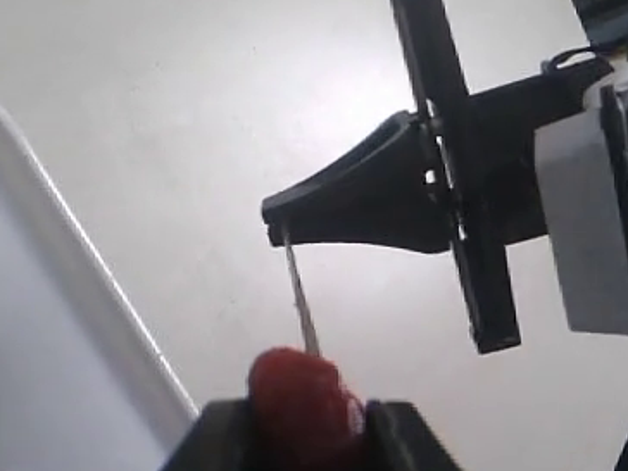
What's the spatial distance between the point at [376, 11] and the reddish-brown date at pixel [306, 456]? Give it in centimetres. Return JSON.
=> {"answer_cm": 54.1}
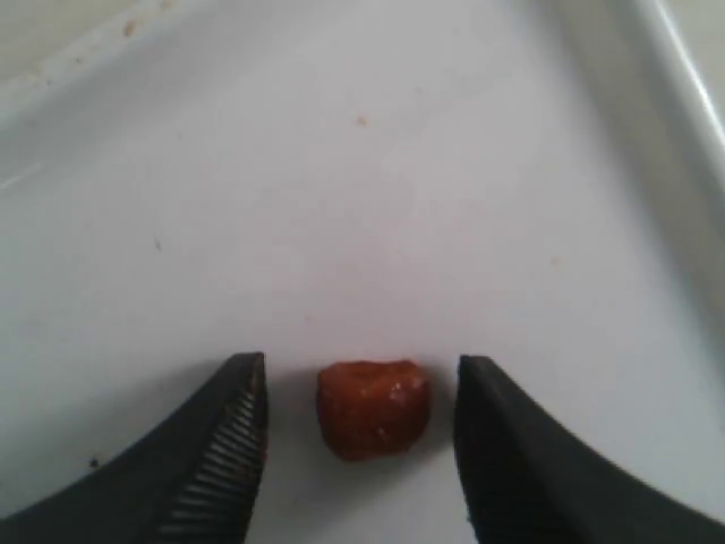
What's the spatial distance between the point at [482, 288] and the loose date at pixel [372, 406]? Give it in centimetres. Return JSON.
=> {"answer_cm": 3.8}
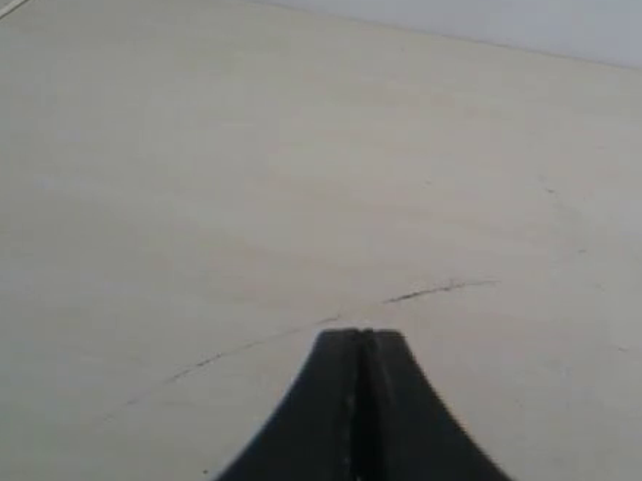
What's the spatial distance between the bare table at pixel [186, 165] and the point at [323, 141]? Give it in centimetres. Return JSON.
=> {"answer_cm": 9.8}
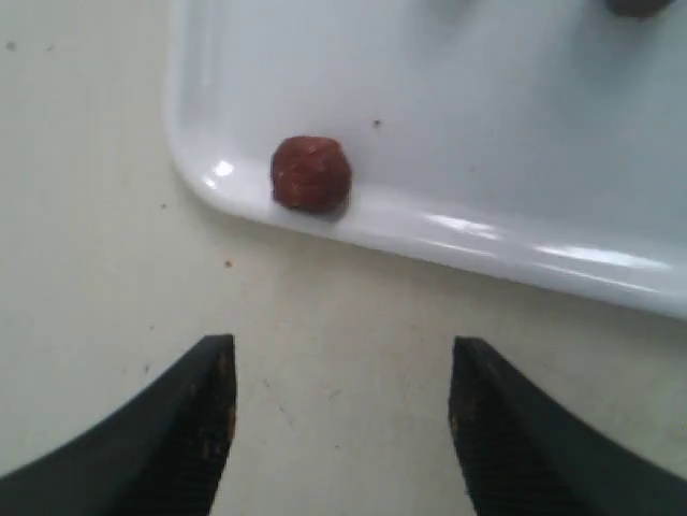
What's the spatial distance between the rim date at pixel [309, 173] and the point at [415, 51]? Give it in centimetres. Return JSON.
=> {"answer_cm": 5.2}
